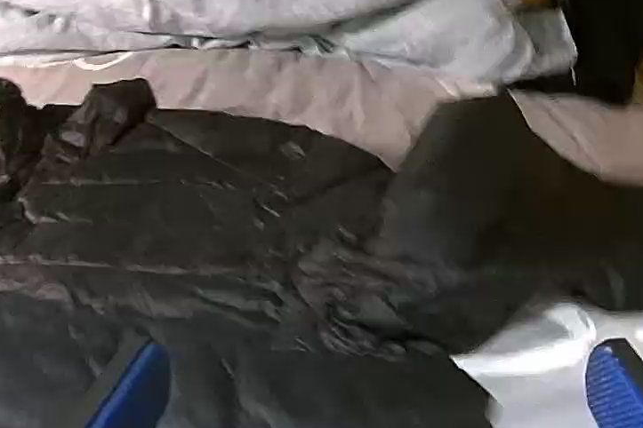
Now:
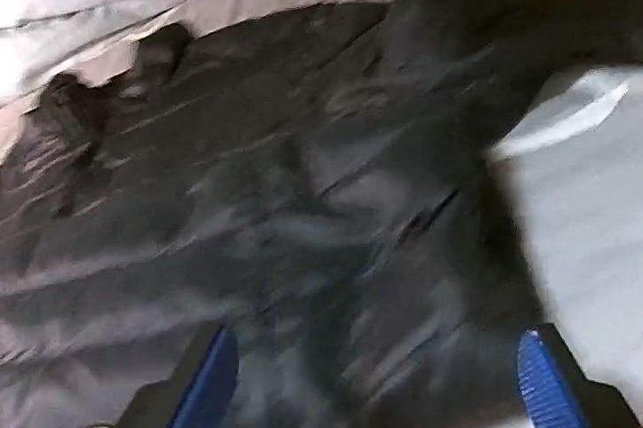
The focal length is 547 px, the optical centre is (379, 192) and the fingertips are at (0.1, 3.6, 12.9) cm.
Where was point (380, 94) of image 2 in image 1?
[371, 276]
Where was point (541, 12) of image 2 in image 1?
[539, 234]
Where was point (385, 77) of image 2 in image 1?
[380, 259]
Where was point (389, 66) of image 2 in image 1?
[387, 248]
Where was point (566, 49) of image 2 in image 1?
[560, 284]
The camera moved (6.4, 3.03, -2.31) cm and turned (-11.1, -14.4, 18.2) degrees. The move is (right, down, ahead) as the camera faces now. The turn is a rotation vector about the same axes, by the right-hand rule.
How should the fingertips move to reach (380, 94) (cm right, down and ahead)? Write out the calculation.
In image 1: (371, 276)
Lens distortion: small
With the camera's turn undone = (371, 276) rotated by (11.1, 14.4, -18.2) degrees = (519, 148)
Disparity in x = 519 - 380 = 139 px
Pixels from centre = 519 - 379 = 140 px
Depth = (focal length * move right - pixels from centre * move ahead) / disparity = (547 * 6.4 - 140 * (-2.31)) / 139 = (3500.8 - (-323.4)) / 139 = 3824.2 / 139 = 27.5 cm
Right of the camera = (x - centre x) * depth / focal length = (380 - 379) * 27.5 / 547 = 0.1 cm
Down from the camera = (y - centre y) * depth / focal length = (94 - 192) * 27.5 / 547 = -4.9 cm
From the fingertips = (right, down, depth) - fingertips = (0.1, -4.9, 27.5) - (0.1, 3.6, 12.9) = (0.0, -8.5, 14.6) cm
Between the fingers? no
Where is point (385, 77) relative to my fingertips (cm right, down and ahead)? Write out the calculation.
In image 1: (380, 259)
Lens distortion: small
With the camera's turn undone = (380, 259) rotated by (11.1, 14.4, -18.2) degrees = (523, 128)
Disparity in x = 523 - 385 = 138 px
Pixels from centre = 523 - 379 = 144 px
Depth = (focal length * move right - pixels from centre * move ahead) / disparity = (547 * 6.4 - 144 * (-2.31)) / 138 = (3500.8 - (-332.64)) / 138 = 3833.44 / 138 = 27.8 cm
Right of the camera ≈ 0.3 cm
Down from the camera ≈ -6.0 cm
From the fingertips = (right, down, depth) - fingertips = (0.3, -6.0, 27.8) - (0.1, 3.6, 12.9) = (0.2, -9.6, 14.9) cm
Between the fingers? no
